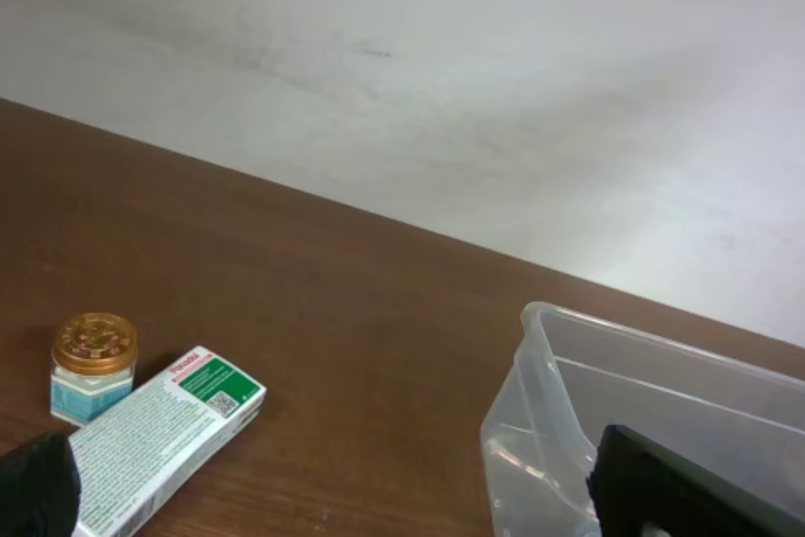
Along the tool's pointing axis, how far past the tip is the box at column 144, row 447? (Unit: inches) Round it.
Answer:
About 5 in, forward only.
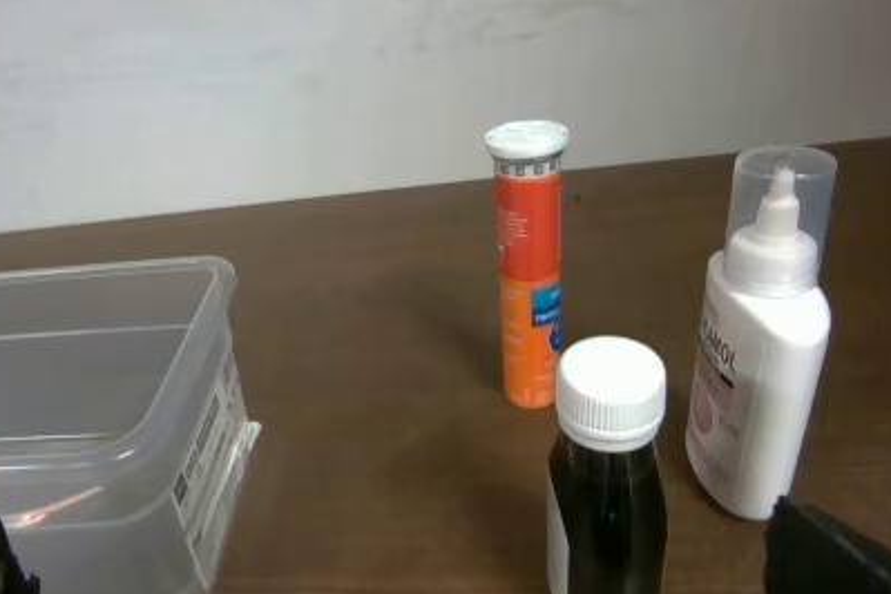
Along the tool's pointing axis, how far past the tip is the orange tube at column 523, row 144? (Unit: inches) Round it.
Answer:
About 9 in, forward only.
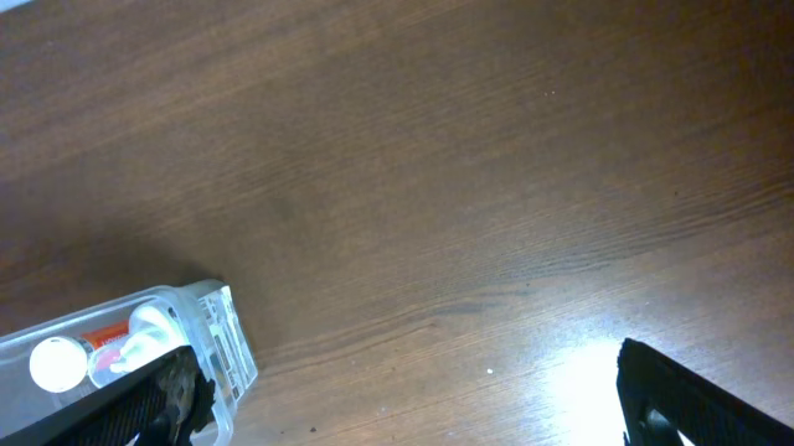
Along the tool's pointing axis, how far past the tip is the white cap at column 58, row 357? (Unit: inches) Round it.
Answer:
About 5 in, forward only.
